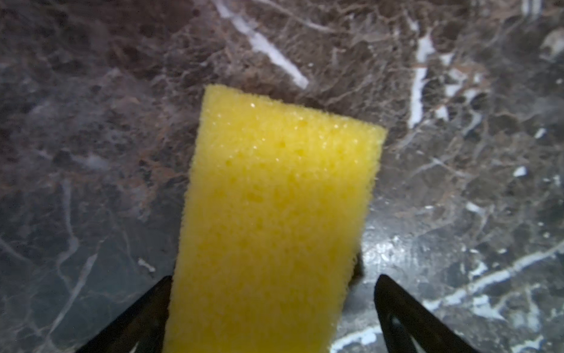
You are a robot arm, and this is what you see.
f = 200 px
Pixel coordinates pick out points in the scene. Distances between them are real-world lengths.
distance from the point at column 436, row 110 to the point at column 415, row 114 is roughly 1.1 centimetres
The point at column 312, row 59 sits 9.1 centimetres from the camera.
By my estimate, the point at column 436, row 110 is 10.0 centimetres from the camera.
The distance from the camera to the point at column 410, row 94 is 9.7 centimetres.
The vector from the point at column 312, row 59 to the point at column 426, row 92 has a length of 5.7 centimetres.
